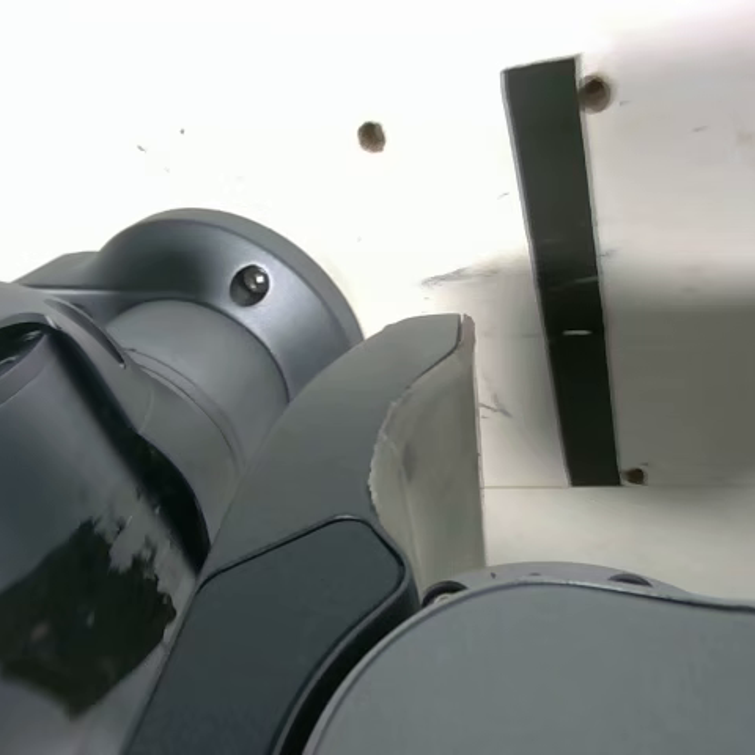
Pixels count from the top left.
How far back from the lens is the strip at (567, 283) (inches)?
7.6 inches.
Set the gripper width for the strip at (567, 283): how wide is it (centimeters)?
Probably around 2.0 centimeters.
